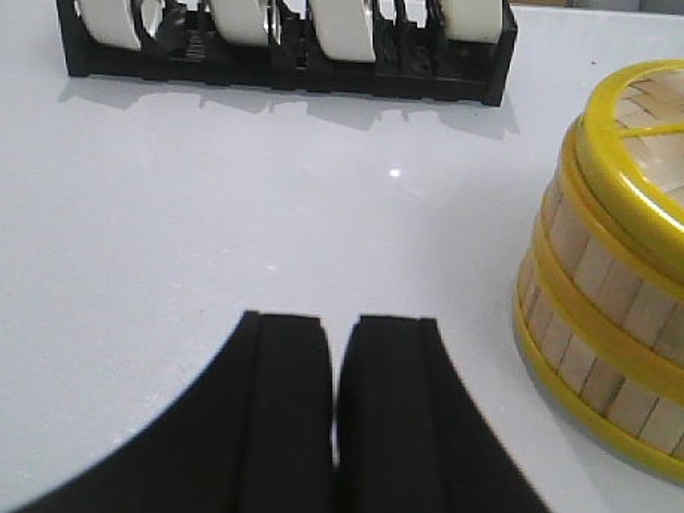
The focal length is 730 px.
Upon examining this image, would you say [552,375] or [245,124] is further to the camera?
[245,124]

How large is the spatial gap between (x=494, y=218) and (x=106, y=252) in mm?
284

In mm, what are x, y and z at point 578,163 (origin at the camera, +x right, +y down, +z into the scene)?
(124, -49, 380)

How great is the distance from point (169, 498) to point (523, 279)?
1.380ft

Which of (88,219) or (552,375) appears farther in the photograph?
(88,219)

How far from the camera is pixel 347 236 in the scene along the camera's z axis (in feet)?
1.74

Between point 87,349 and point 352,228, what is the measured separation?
0.660 ft

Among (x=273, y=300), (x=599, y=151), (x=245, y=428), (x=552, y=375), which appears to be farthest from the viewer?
(x=273, y=300)

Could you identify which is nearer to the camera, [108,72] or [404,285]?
[404,285]

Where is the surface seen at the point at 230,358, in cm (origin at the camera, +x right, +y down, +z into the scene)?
(-1.5, 1.4, 10.1)

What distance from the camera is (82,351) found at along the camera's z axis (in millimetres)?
439

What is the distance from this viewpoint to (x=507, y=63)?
2.145ft

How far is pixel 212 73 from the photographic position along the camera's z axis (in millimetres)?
662

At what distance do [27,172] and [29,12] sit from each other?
279mm

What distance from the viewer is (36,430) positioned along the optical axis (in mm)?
399

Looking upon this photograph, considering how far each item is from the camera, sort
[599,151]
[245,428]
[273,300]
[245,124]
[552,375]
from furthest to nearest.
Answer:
[245,124]
[273,300]
[552,375]
[599,151]
[245,428]

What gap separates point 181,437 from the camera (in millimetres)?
83

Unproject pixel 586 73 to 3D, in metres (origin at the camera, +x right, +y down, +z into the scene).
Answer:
(0.249, -0.186, 0.737)

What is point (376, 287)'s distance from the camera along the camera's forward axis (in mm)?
495

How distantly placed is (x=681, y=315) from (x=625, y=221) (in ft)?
0.16

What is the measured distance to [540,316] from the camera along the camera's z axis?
17.18 inches

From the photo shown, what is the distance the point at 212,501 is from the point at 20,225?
0.49 m

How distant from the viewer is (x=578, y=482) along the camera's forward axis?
40.1cm
